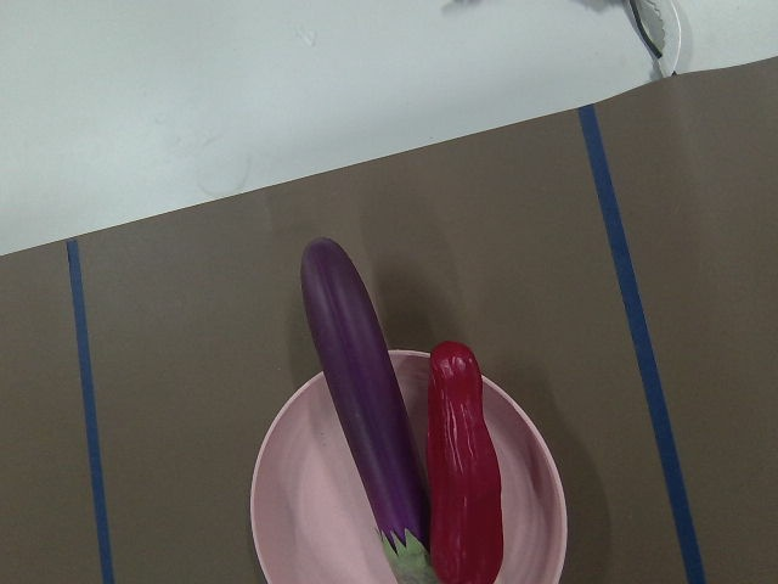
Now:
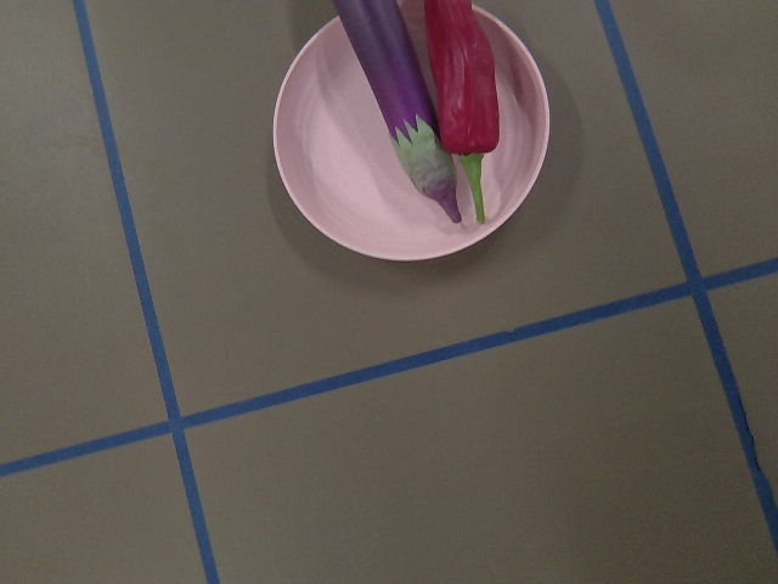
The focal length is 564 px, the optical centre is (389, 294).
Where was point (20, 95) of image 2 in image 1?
[10, 372]
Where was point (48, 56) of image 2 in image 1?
[40, 334]
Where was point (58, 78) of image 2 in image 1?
[49, 360]
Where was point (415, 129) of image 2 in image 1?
[403, 544]
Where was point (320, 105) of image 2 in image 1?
[310, 445]
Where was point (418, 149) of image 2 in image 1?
[406, 565]
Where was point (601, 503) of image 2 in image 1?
out of view
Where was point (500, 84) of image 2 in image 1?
[515, 461]
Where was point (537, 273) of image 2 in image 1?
out of view
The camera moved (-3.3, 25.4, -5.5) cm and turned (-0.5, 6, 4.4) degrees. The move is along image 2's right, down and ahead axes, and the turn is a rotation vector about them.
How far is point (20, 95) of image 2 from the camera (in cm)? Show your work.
In image 1: (10, 372)
Lens distortion: small
Corrected for the turn = (10, 372) rotated by (0.5, -6, -4.4) degrees = (-74, 407)
Disparity in y = 407 - 95 = 312 px
Pixels from centre = 407 - 294 = 113 px
Depth = (focal length * move down - pixels from centre * move ahead) / disparity = (564 * 25.4 - 113 * (-5.5)) / 312 = (14325.6 - (-621.5)) / 312 = 14947.1 / 312 = 47.9 cm
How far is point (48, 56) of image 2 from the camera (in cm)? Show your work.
In image 1: (40, 334)
Lens distortion: small
Corrected for the turn = (40, 334) rotated by (0.5, -6, -4.4) degrees = (-43, 363)
Disparity in y = 363 - 56 = 307 px
Pixels from centre = 363 - 294 = 69 px
Depth = (focal length * move down - pixels from centre * move ahead) / disparity = (564 * 25.4 - 69 * (-5.5)) / 307 = (14325.6 - (-379.5)) / 307 = 14705.1 / 307 = 47.9 cm
